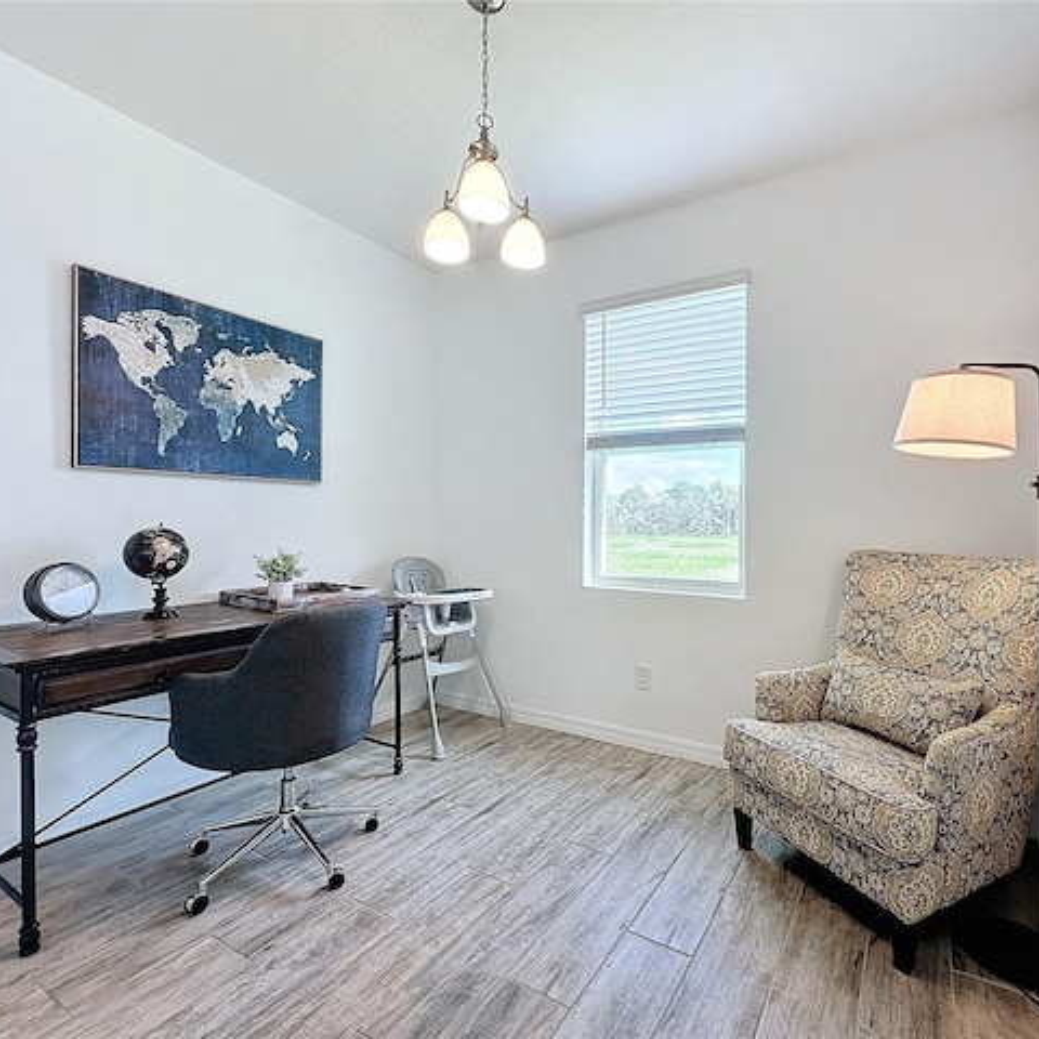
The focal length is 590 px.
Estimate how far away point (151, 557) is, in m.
2.227
